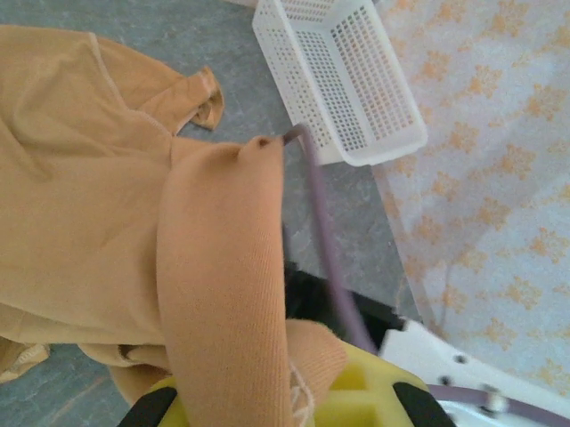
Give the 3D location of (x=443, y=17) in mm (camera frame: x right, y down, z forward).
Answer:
(281, -340, 598)

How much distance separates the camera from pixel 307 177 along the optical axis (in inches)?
23.20

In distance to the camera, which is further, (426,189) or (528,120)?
(426,189)

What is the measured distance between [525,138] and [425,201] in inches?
7.86

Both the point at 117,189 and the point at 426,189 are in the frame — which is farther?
the point at 426,189

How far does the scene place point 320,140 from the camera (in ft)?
1.74

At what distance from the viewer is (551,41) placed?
494 millimetres

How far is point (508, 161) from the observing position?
1.844ft

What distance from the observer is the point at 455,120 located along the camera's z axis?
61.7cm

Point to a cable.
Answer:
[324,249]

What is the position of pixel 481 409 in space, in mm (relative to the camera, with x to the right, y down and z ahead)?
(104, 102, 180)

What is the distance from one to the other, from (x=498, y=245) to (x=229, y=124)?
0.49m

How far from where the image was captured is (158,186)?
273mm

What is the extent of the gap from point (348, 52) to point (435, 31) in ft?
0.53

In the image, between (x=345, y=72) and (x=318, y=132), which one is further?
(x=345, y=72)

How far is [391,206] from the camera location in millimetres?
751

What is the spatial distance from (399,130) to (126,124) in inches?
19.23

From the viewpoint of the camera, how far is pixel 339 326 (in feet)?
0.72
